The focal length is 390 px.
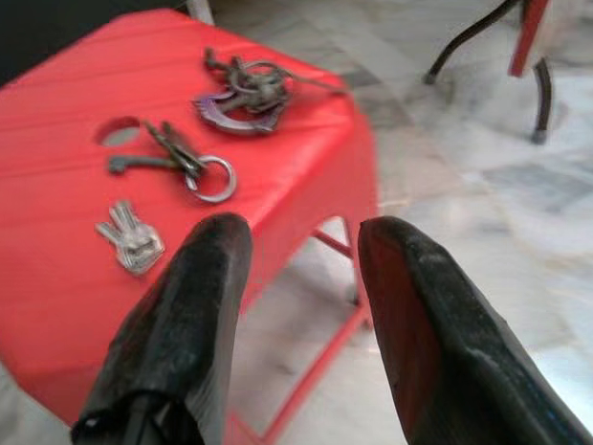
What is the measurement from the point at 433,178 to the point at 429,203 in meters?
0.060

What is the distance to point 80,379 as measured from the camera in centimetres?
18.0

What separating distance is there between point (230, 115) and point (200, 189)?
6.1cm

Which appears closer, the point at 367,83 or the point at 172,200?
the point at 172,200

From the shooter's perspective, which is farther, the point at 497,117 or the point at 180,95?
the point at 497,117

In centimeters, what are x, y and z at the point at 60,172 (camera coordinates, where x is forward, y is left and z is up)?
(24.0, 15.1, 3.2)

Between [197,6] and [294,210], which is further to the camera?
[197,6]

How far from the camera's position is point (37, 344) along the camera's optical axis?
18.1cm

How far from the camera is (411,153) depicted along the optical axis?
0.792 metres

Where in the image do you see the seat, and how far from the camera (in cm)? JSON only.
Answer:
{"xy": [120, 133], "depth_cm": 26.5}

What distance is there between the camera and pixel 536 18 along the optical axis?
0.470 metres

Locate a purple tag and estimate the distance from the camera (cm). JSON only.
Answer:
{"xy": [222, 117], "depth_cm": 24.2}

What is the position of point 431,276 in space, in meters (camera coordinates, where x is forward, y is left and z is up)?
(0.065, -0.023, -0.009)

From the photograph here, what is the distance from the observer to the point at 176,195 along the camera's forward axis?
0.721 feet

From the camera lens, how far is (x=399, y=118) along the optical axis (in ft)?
2.748

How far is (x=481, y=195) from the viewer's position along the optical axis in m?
0.735

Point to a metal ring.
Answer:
(231,178)

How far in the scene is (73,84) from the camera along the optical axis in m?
0.292

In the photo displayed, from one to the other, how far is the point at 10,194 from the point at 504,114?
886 mm

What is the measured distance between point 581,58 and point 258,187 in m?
1.013
